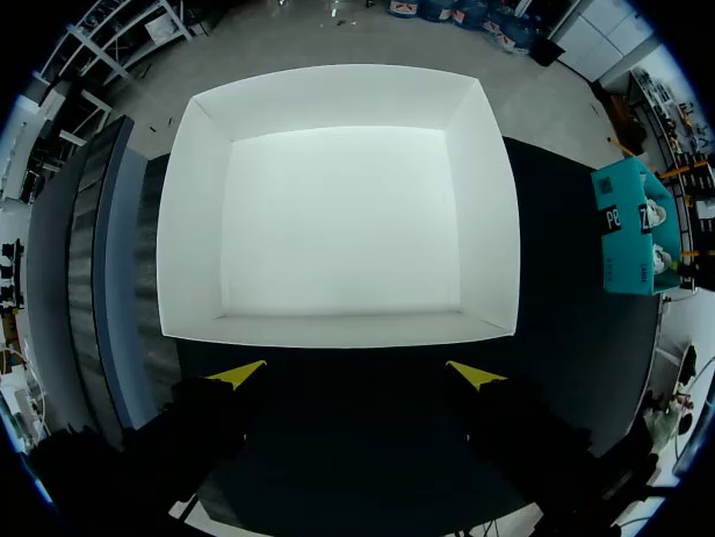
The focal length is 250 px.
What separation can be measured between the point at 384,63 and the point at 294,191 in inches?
11.43

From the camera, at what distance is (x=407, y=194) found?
13.65 inches

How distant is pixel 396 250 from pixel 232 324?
0.244 metres

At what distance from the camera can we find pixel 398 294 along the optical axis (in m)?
0.344

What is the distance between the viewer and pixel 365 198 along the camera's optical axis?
0.346 m

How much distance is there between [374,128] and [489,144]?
0.625 ft

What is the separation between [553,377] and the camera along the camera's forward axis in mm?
344

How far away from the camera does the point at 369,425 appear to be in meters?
0.342

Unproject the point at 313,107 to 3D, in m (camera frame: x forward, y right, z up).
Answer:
(0.295, -0.062, 0.232)

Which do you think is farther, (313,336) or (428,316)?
(428,316)

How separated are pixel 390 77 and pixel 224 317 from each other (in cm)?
40.6

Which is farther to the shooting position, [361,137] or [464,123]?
[361,137]

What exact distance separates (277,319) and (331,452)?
0.261 metres

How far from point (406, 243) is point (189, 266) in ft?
0.981

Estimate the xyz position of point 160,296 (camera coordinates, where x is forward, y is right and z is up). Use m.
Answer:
(0.202, -0.213, -0.030)

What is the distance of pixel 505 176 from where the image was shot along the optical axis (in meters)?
0.212

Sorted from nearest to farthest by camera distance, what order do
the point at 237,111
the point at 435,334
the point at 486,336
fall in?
1. the point at 486,336
2. the point at 435,334
3. the point at 237,111

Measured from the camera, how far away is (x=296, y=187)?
346 millimetres

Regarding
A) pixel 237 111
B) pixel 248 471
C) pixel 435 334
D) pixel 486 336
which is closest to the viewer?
pixel 486 336

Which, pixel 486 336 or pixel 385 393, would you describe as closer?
pixel 486 336

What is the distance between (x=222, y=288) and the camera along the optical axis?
342mm

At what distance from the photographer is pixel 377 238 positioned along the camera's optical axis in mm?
346

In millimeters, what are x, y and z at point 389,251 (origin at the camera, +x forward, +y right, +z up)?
(345, 45, 24)
